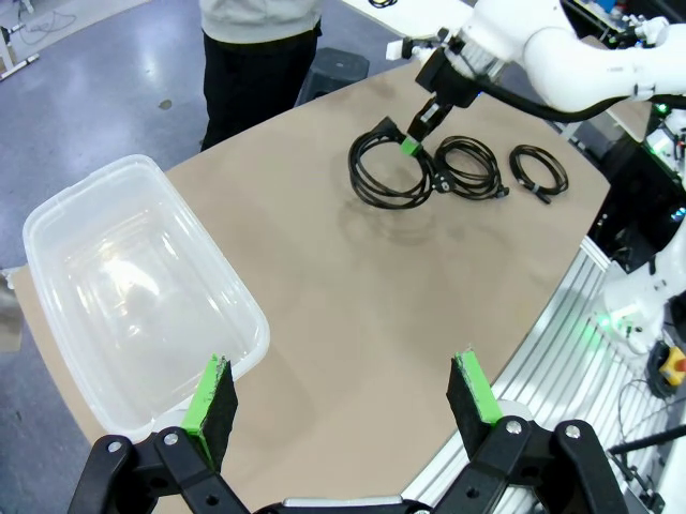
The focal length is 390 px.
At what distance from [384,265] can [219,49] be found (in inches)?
25.16

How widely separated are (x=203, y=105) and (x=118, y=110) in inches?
19.70

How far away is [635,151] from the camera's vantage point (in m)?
1.379

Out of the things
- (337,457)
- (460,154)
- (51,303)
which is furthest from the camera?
(460,154)

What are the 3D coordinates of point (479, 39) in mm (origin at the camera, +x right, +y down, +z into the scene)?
(184, -302, 436)

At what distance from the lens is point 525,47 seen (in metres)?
0.405

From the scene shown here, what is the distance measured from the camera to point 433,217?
659 millimetres

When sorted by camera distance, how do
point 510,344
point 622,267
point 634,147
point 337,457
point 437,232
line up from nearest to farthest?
point 337,457 → point 510,344 → point 437,232 → point 634,147 → point 622,267

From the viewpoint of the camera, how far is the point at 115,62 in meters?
1.998

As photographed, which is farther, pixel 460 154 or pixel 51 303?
pixel 460 154

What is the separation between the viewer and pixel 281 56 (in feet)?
2.682

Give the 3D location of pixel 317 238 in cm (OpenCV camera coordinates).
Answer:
(-3.6, -4.0, 59.2)

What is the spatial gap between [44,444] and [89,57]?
239.2 centimetres

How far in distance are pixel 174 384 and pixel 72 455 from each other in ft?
3.626

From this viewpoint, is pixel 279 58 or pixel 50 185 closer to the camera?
pixel 279 58

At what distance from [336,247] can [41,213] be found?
0.431 m

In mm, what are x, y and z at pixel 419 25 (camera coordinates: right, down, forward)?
(253, -777, 1079)

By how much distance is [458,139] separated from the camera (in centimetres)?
75.4

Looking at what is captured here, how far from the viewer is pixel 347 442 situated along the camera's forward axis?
17.98 inches

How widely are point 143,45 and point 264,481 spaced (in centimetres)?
276.3

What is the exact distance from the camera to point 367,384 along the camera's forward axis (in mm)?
498

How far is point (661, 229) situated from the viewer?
1976mm

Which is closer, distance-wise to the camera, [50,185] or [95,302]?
[95,302]
